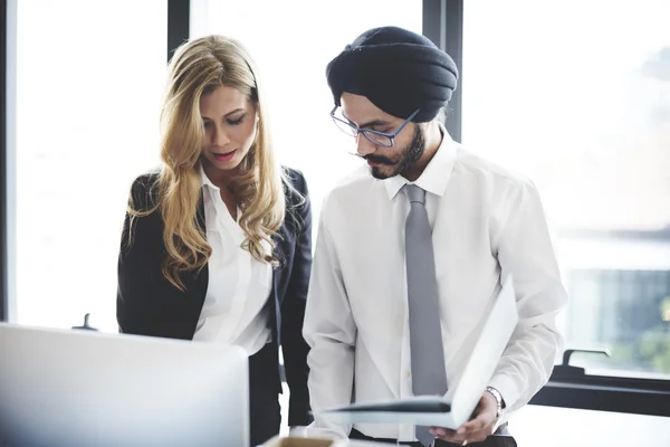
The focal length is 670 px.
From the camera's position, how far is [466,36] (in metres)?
2.33

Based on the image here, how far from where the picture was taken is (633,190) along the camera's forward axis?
2.17 m

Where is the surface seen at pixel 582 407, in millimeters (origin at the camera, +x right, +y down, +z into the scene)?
(811, 603, 2195)

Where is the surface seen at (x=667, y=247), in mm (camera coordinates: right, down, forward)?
(1069, 77, 2154)

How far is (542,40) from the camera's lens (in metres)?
2.25

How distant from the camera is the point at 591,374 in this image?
2.24 m

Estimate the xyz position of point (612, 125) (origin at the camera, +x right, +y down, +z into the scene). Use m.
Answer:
(0.91, -0.32, 2.19)

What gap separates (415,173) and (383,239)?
0.62ft

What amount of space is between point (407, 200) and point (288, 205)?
436mm

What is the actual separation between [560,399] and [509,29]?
1254 millimetres

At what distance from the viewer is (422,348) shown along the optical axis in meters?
1.54

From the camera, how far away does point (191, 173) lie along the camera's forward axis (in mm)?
1882

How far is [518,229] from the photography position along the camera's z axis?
5.15 feet

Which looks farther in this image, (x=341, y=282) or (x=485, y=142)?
(x=485, y=142)

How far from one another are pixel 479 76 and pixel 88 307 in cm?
199

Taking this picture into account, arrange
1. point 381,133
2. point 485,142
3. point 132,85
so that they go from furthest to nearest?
1. point 132,85
2. point 485,142
3. point 381,133

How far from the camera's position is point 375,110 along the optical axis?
1.61 m

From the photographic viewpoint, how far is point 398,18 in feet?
7.95

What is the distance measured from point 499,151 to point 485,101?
181 millimetres

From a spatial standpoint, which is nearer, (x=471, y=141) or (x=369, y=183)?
(x=369, y=183)

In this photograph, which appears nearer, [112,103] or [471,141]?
[471,141]

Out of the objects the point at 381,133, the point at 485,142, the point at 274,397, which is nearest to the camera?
the point at 381,133

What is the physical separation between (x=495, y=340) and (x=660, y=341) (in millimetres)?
1326
